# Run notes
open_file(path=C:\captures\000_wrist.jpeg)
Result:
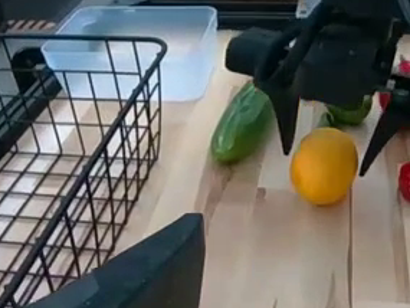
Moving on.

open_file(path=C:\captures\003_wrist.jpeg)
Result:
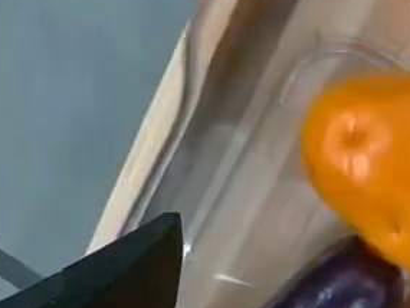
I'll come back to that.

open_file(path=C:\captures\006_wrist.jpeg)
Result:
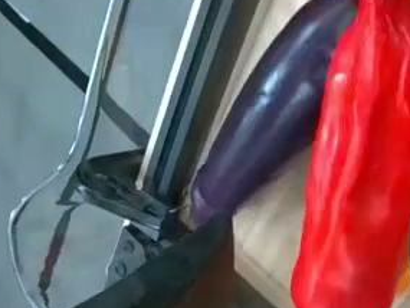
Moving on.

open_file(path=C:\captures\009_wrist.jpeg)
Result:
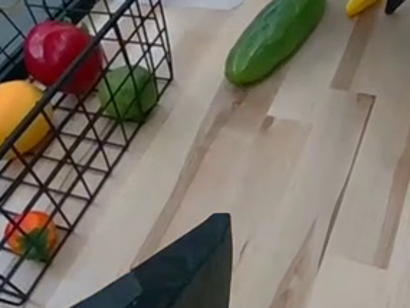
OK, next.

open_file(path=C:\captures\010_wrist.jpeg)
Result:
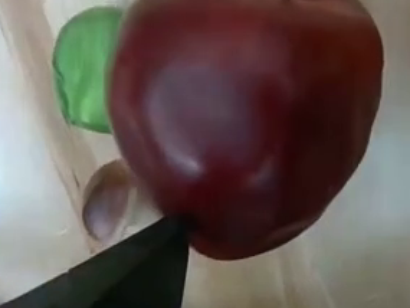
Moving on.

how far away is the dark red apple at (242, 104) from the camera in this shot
about 90 mm

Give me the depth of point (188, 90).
about 95 mm

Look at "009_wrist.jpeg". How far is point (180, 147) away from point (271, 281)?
about 149 mm

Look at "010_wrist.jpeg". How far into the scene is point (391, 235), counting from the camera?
about 165 mm

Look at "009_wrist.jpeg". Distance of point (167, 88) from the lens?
about 464 mm

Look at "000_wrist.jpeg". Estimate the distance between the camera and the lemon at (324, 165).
about 379 mm

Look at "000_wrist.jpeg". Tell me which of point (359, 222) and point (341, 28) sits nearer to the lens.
point (341, 28)

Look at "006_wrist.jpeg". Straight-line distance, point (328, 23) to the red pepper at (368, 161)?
about 52 mm

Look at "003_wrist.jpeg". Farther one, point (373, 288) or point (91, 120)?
point (91, 120)

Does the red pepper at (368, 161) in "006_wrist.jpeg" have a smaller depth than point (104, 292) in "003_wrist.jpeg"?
no

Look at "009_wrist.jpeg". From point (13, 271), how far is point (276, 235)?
about 199 mm

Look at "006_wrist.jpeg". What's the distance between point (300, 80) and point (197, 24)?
about 95 mm

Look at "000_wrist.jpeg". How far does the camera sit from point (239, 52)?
about 366 mm

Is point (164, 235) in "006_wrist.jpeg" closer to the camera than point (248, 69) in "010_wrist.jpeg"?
no

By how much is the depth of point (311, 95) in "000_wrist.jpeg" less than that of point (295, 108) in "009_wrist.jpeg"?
95 mm

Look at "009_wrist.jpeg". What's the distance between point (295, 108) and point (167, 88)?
about 131 mm

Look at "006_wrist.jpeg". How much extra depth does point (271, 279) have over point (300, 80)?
about 92 mm

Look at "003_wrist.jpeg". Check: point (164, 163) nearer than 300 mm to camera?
yes

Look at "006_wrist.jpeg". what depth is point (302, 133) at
about 183 mm

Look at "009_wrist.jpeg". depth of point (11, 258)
about 386 mm

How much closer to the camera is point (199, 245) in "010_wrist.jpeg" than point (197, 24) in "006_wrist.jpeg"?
140 mm

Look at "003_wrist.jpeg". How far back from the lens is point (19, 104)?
about 1213 mm

